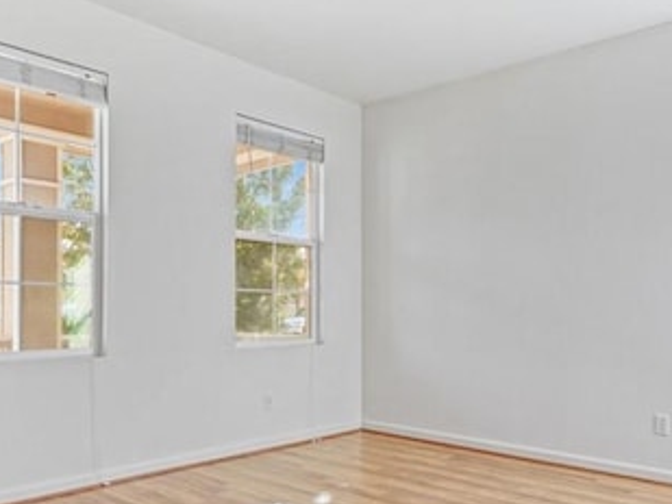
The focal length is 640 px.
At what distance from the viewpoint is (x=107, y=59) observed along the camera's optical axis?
3957mm

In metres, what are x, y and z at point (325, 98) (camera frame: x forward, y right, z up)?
(5.32, -0.07, 1.21)

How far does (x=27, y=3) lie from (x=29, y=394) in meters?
2.07

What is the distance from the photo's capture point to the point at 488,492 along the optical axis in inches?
136

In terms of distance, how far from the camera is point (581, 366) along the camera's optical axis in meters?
4.05

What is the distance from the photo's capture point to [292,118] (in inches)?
199

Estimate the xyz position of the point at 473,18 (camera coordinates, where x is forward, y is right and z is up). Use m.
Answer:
(3.90, 0.82, 1.36)

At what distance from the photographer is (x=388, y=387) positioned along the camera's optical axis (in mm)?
5215

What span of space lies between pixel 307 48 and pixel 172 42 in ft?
2.81

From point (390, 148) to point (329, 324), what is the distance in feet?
5.04

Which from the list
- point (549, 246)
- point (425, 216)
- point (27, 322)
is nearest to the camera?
point (27, 322)

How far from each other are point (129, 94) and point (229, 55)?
0.86 meters

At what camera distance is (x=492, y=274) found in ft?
15.1

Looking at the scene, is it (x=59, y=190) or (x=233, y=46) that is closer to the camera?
(x=59, y=190)

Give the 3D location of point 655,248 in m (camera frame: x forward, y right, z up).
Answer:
(3.78, 1.94, 0.01)

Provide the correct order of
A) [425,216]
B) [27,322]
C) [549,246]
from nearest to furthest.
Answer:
[27,322] → [549,246] → [425,216]

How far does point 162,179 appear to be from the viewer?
414 cm

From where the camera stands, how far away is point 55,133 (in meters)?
3.78

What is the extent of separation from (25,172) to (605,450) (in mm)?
3769

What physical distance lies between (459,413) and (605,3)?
9.38 ft

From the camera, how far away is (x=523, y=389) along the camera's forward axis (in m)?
4.33

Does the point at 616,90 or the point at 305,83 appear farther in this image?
the point at 305,83

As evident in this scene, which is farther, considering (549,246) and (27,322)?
(549,246)
